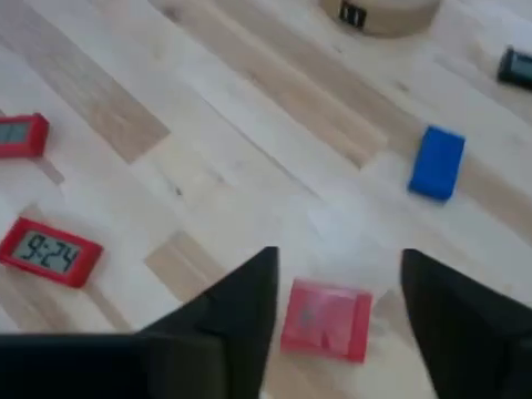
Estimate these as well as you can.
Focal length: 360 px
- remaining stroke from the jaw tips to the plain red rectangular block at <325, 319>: 10 centimetres
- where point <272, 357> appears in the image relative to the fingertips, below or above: below
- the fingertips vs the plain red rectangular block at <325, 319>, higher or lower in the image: higher
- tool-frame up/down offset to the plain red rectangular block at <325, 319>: 10 centimetres down
